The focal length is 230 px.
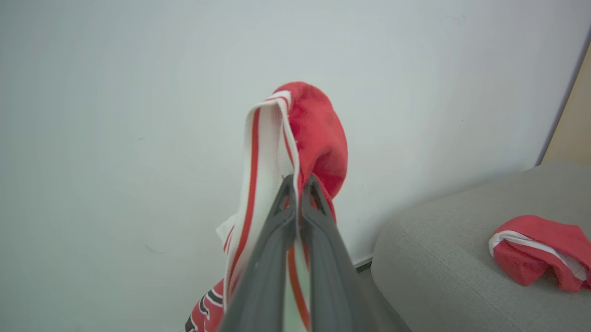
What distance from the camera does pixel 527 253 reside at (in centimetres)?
30.7

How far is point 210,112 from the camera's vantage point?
0.333 metres

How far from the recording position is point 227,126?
0.349 metres

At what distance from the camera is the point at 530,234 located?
1.034ft

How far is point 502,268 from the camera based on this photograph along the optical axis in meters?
0.326

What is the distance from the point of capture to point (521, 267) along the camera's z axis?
305 mm
